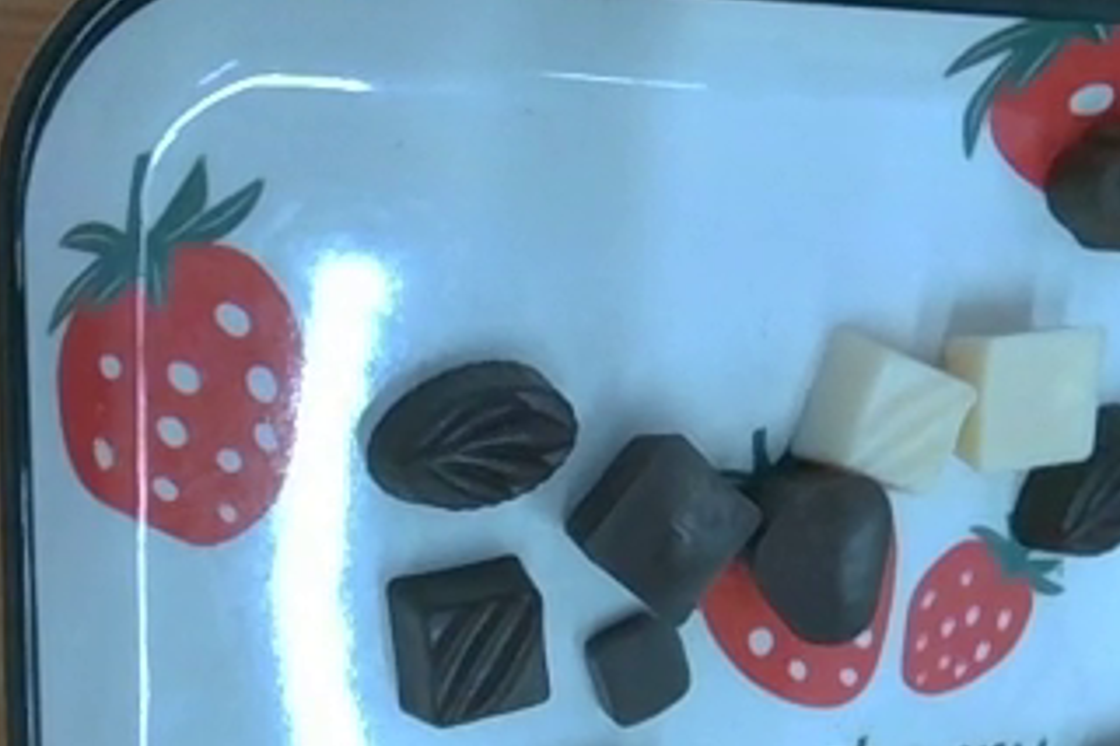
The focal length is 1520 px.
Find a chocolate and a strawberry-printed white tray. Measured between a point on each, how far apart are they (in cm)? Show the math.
Chocolate: pixel (470, 436), depth: about 26.0 cm
Strawberry-printed white tray: pixel (400, 155), depth: about 25.4 cm
Difference in the image plane: about 4.8 cm
Depth difference = 26.0 - 25.4 = 0.6 cm
Total distance = sqrt(difference in the image plane^2 + depth difference^2) = sqrt(4.8^2 + 0.6^2) = 4.8 cm
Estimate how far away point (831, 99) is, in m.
0.275
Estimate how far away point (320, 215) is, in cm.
25.2
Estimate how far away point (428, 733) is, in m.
0.290
